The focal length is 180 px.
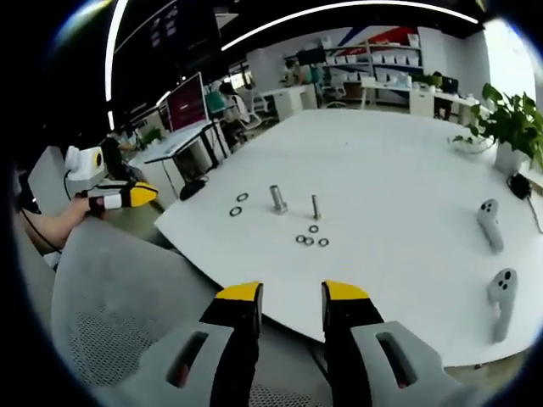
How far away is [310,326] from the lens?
21.0 cm

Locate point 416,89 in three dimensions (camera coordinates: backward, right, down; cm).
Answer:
(-190.4, 219.3, -190.3)

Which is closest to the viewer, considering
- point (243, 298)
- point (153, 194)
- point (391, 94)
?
point (243, 298)

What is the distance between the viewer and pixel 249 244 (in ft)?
1.170

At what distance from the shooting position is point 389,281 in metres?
0.224

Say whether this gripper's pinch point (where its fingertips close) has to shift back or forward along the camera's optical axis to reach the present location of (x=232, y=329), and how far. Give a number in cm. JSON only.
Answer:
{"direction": "back", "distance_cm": 7.0}

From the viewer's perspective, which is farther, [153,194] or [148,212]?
[148,212]

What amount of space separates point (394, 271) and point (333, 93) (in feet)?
17.009

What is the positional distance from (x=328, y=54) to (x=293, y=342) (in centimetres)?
622.9

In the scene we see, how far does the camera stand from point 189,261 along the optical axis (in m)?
0.367

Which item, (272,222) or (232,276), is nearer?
(232,276)

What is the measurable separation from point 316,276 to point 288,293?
0.053 meters

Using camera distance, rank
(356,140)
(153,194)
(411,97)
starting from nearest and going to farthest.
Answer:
(153,194)
(356,140)
(411,97)

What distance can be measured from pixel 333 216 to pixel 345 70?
18.491ft

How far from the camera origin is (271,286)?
275 mm

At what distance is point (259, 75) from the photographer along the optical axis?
4.501 m

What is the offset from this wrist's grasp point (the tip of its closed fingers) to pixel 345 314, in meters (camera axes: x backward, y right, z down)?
(0.058, 0.018, -0.003)

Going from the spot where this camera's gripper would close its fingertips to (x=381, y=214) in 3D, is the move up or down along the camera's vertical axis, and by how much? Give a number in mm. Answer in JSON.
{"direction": "up", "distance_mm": 33}

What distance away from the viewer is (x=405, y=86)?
1.974 meters

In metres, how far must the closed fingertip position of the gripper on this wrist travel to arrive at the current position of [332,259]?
0.179

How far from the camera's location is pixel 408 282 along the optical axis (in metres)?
0.210

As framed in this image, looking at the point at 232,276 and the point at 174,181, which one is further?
the point at 174,181

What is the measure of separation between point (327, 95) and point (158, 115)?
4.372 meters

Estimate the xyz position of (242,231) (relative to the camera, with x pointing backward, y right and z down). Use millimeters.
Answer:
(-391, -93, 63)

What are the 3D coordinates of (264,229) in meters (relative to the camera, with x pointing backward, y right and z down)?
(-0.381, -0.042, 0.055)

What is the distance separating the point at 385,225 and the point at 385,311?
0.167 metres

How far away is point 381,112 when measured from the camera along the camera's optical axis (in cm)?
85.5
